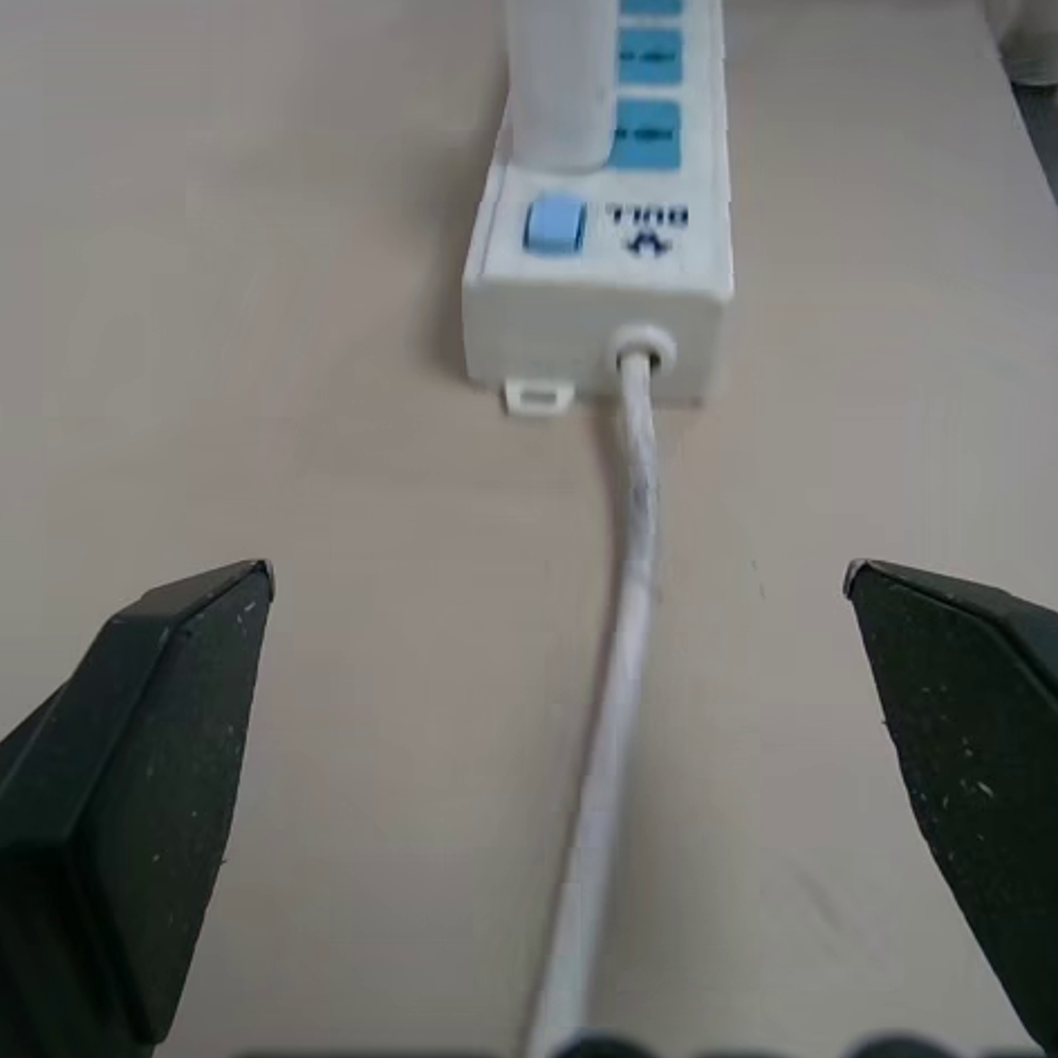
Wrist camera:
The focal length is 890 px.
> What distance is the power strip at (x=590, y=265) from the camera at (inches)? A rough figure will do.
7 inches
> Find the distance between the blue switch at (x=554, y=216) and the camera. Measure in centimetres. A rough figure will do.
19 centimetres
